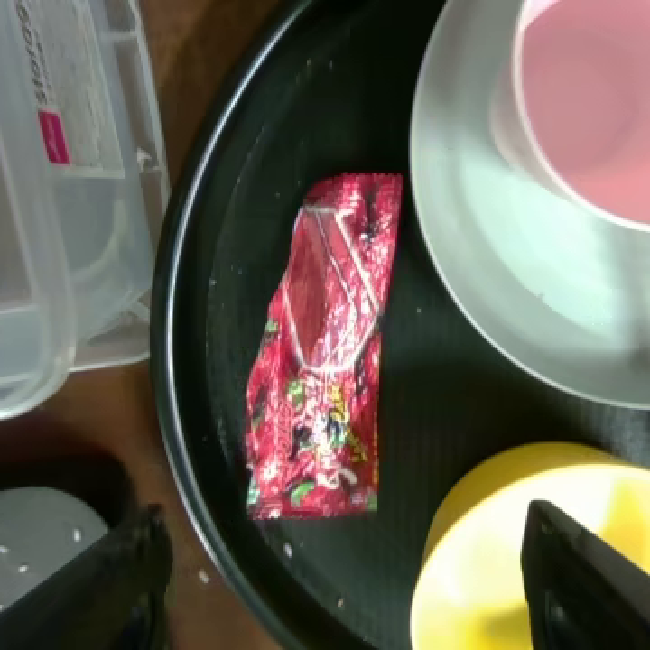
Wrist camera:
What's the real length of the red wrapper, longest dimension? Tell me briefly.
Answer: My estimate is 0.136 m.
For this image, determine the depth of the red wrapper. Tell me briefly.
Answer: Maybe 0.222 m.
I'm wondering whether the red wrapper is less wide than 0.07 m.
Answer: yes
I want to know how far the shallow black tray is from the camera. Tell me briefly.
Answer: Estimated at 0.214 m.
